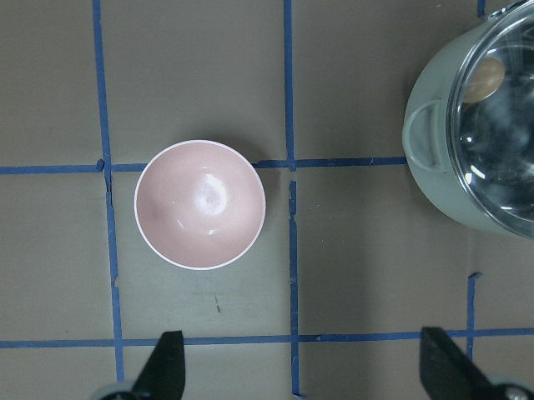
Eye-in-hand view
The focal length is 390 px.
The lid is positioned to the gripper's right.
Right now, the pink bowl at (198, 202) is 36 cm from the gripper tips.
Measured sideways from the fingers, the position of the tan oval egg is 22 cm right.
Relative to where the gripper currently aims, the pot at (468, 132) lies 22 cm right and 10 cm up.
The forward distance from the fingertips along the gripper's pointing direction to the pot is 32 cm.
The tan oval egg lies ahead of the gripper tips, along the gripper axis, by 29 cm.
